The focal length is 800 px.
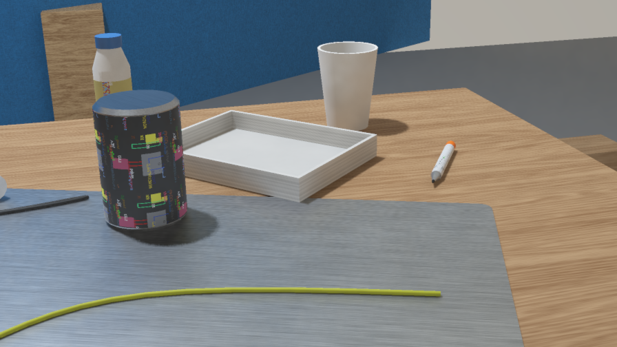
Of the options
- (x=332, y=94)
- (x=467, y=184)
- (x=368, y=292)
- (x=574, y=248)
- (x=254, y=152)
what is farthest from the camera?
(x=332, y=94)

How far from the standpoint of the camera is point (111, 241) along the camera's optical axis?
2.219 ft

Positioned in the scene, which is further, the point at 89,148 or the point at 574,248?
the point at 89,148

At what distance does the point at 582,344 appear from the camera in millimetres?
519

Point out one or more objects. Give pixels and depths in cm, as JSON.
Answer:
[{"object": "can", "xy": [140, 159], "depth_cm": 66.7}, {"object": "cup", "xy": [348, 82], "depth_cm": 93.4}, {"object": "pen", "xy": [443, 161], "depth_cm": 82.5}, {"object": "tray", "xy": [273, 153], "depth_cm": 87.5}]

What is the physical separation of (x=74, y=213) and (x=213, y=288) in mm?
214

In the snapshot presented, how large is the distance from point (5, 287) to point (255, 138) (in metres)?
0.386

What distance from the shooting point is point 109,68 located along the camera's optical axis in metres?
0.909

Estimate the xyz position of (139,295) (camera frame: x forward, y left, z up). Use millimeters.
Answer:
(581, 123, -89)

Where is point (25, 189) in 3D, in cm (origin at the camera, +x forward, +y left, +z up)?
(79.3, 28.2, -1.6)

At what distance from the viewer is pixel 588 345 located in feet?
1.700

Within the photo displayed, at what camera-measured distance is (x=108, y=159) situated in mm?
673

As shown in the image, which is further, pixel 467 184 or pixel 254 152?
pixel 254 152

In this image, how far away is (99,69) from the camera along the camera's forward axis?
0.911 meters

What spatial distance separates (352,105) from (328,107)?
0.107 feet

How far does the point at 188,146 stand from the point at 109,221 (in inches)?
8.62

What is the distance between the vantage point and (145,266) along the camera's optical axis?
2.069 ft

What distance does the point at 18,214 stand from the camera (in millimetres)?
734
